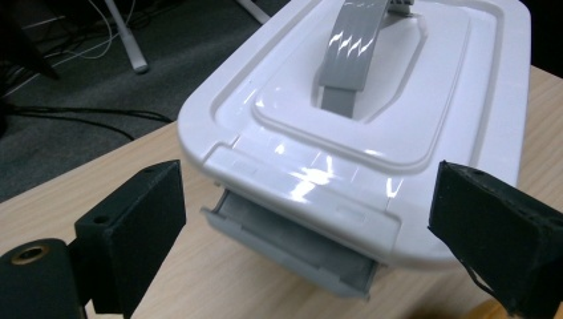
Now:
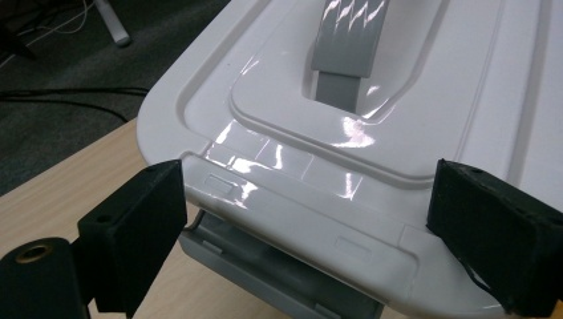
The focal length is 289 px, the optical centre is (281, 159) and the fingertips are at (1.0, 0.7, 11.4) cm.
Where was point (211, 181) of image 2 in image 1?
[238, 165]
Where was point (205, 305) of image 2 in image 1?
[208, 297]
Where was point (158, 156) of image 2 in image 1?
[196, 146]
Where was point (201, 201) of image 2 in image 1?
[228, 181]
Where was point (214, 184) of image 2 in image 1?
[240, 167]
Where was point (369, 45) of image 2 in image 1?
[363, 68]
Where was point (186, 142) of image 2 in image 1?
[218, 136]
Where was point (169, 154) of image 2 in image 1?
[204, 145]
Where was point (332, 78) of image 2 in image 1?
[335, 91]
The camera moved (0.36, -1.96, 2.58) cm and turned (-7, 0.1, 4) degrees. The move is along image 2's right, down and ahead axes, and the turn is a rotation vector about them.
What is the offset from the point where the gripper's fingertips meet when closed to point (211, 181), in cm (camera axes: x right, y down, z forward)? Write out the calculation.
In image 1: (238, 165)
Lens distortion: small
Corrected for the turn = (238, 165) rotated by (7, -0.1, -4) degrees = (237, 133)
Parallax in y = 133 − 181 = -48 px
Pixels from centre = 133 − 159 = -26 px
Depth = (focal length × move down − pixels from centre × move ahead) ÷ parallax = (289 × (-1.96) − (-26) × 2.58) ÷ (-48) = (-566.44 − (-67.08)) ÷ (-48) = -499.36 ÷ (-48) = 10.4 cm
Right of the camera = (x − centre x) × depth ÷ focal length = (211 − 281) × 10.4 ÷ 289 = -2.5 cm
Down from the camera = (y − centre y) × depth ÷ focal length = (181 − 159) × 10.4 ÷ 289 = 0.8 cm
Offset = (right, down, depth) − fingertips = (-2.5, 0.8, 10.4) − (1.0, 0.7, 11.4) = (-3.5, 0.1, -1.0) cm
Would closing now pinch that exact spot? maybe
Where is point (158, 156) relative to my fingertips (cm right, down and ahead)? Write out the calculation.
In image 1: (196, 146)
Lens distortion: small
Corrected for the turn = (196, 146) rotated by (7, -0.1, -4) degrees = (192, 116)
Parallax in y = 116 − 156 = -40 px
Pixels from centre = 116 − 159 = -43 px
Depth = (focal length × move down − pixels from centre × move ahead) ÷ parallax = (289 × (-1.96) − (-43) × 2.58) ÷ (-40) = (-566.44 − (-110.94)) ÷ (-40) = -455.5 ÷ (-40) = 11.4 cm
Right of the camera = (x − centre x) × depth ÷ focal length = (158 − 281) × 11.4 ÷ 289 = -4.9 cm
Down from the camera = (y − centre y) × depth ÷ focal length = (156 − 159) × 11.4 ÷ 289 = -0.1 cm
Offset = (right, down, depth) − fingertips = (-4.9, -0.1, 11.4) − (1.0, 0.7, 11.4) = (-5.9, -0.8, 0.0) cm
Would closing now pinch that exact spot? no
